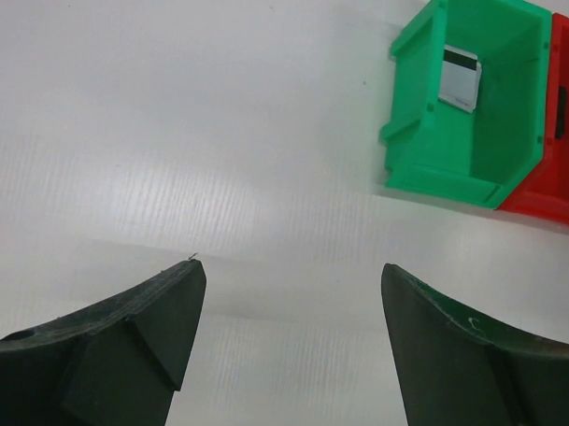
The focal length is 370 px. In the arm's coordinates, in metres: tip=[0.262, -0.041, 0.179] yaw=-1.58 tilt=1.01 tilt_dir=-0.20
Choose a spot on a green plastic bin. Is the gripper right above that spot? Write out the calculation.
Green plastic bin: at (451, 153)
Where the gripper would land: (243, 263)
Error right in the picture ≈ 0.211 m
Error up in the picture ≈ 0.113 m
Picture right, in the arm's axes = (cos(yaw), sin(yaw)) = (cos(-1.58), sin(-1.58)) = (-0.009, -1.000)
Picture up, in the arm's axes = (-sin(yaw), cos(yaw)) = (1.000, -0.009)
Move = error right × picture right + error up × picture up = 0.211 × (-0.009, -1.000) + 0.113 × (1.000, -0.009) = (0.111, -0.212) m
Goal = tip + move = (0.262, -0.041) + (0.111, -0.212) = (0.373, -0.253) m
Distance to move = √(0.111² + (-0.212)²) = 0.239 m
Lined up (within 0.02 m)? 0.239 ≥ 0.02, so no
